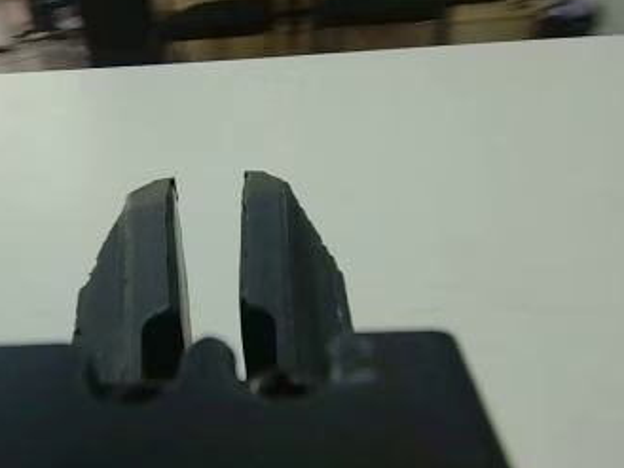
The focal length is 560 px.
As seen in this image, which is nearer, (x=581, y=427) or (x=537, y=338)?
(x=581, y=427)

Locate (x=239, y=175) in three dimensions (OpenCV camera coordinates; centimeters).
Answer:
(-5.0, -4.1, 39.2)

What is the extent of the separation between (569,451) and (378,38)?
259.2cm

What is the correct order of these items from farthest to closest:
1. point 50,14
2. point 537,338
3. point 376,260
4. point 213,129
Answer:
point 50,14 > point 213,129 > point 376,260 > point 537,338

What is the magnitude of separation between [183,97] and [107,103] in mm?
79

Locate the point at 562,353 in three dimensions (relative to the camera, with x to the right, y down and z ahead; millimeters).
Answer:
(98, 47, 244)

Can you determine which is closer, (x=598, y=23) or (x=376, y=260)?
(x=376, y=260)

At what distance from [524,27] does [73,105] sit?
257.8cm

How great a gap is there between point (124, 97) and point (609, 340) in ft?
1.545

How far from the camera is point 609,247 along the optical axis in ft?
1.004

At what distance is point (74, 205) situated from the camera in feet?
1.207

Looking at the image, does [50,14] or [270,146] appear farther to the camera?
[50,14]

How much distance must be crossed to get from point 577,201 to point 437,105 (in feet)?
0.535

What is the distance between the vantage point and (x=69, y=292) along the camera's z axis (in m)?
0.285

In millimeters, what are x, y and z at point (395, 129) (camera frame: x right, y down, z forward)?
(63, -80, 442)

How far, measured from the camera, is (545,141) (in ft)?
1.351

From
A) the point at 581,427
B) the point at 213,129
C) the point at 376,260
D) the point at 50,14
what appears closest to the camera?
the point at 581,427

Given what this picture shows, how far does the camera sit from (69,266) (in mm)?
307

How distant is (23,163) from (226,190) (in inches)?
7.51

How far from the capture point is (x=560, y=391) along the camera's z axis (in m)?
0.227

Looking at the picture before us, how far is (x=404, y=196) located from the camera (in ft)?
1.170

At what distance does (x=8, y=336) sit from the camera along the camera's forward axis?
0.845 feet

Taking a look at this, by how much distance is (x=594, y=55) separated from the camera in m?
0.549
